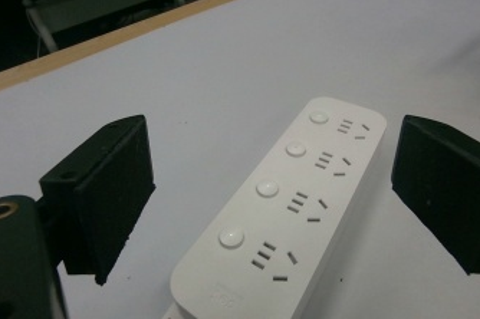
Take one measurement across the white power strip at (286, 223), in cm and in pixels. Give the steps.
True size: about 6.9 cm
Opposite edges: (233, 197), (332, 246)
Size in pixels = sqrt((332 - 233)^2 + (246 - 197)^2) = 110 px
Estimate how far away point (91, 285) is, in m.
0.201
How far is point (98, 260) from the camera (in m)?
0.074
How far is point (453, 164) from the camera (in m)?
0.078
